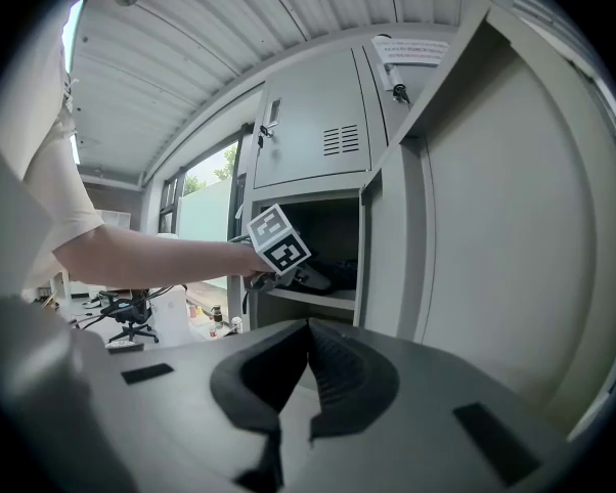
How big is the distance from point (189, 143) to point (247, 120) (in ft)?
3.03

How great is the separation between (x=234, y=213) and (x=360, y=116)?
133.4 centimetres

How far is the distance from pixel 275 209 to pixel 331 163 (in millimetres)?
133

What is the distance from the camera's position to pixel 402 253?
0.10 metres

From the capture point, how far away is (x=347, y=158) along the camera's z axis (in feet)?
0.82

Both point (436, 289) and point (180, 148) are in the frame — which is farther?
point (180, 148)

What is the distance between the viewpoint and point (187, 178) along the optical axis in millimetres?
2014

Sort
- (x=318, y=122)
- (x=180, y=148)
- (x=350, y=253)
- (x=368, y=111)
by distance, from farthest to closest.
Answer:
(x=180, y=148), (x=350, y=253), (x=318, y=122), (x=368, y=111)

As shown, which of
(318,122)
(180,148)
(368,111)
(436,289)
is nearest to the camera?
(436,289)

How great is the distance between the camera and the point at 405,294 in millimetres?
100

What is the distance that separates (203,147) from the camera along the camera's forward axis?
1650 mm

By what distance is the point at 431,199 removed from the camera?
91 mm

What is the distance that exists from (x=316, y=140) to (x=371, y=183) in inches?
6.70

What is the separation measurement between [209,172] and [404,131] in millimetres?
2291

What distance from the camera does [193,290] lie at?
183.2 centimetres

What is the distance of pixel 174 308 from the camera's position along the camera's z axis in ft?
3.51

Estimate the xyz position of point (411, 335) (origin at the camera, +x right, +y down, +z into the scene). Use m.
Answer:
(0.080, 0.069, 0.096)

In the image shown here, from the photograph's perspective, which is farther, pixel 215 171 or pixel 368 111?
pixel 215 171

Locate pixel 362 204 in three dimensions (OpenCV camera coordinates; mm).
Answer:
(87, -67, 233)

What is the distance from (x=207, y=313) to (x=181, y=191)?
198.8 cm

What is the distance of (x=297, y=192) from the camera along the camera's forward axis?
0.955ft

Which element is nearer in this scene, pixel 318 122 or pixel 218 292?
pixel 318 122

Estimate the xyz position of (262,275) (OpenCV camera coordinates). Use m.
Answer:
(-0.089, 0.057, 0.292)
